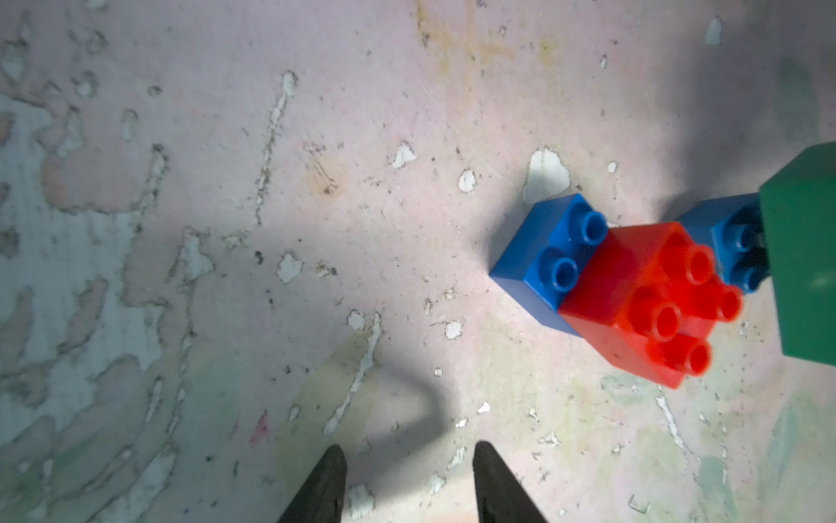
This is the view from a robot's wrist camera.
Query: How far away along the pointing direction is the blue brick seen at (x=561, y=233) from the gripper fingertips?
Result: 22 millimeters
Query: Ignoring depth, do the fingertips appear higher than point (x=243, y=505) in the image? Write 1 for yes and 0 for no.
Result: 1
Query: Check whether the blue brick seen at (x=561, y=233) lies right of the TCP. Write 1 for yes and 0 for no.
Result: 1
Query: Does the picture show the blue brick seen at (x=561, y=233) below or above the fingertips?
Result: above
